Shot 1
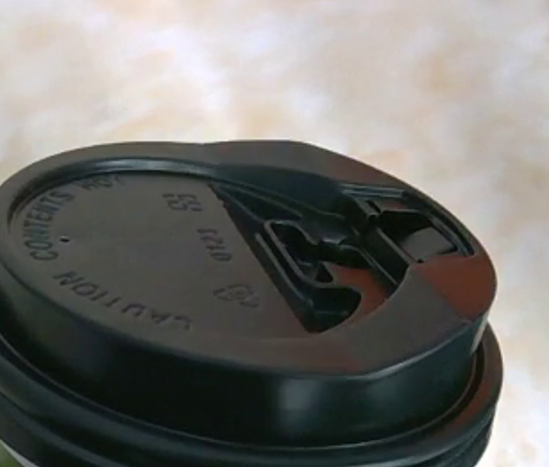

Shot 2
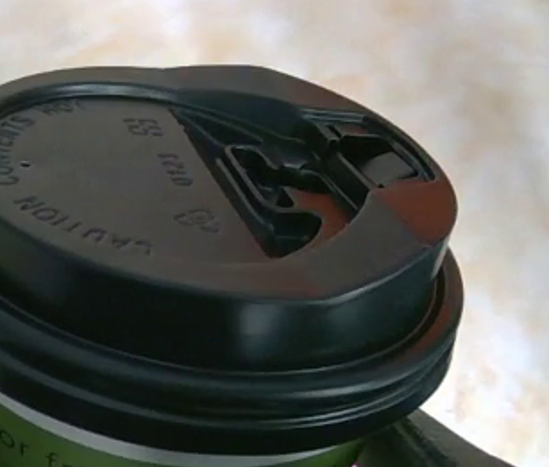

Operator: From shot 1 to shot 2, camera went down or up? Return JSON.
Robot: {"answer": "down"}
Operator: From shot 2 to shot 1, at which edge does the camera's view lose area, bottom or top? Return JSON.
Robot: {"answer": "bottom"}
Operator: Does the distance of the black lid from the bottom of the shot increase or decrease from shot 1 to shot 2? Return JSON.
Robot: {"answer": "increase"}
